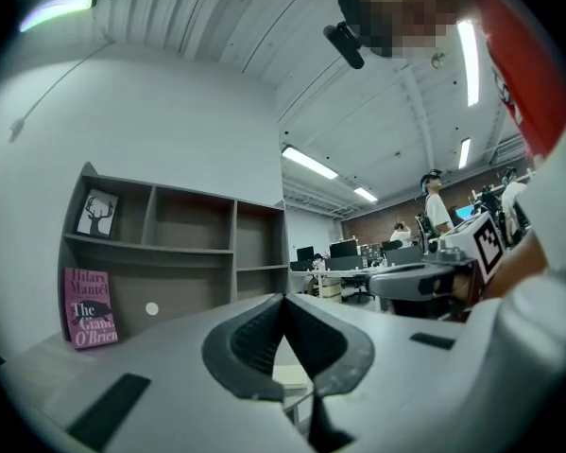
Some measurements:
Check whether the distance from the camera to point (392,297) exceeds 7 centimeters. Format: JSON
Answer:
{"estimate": true}
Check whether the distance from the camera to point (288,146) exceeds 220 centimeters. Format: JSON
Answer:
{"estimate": false}
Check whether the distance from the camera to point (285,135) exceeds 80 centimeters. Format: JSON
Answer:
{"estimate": true}
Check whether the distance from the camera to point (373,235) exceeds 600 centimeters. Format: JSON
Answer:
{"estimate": false}
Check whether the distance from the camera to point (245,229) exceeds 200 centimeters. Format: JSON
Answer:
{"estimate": false}
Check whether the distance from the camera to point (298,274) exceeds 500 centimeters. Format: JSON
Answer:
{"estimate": false}
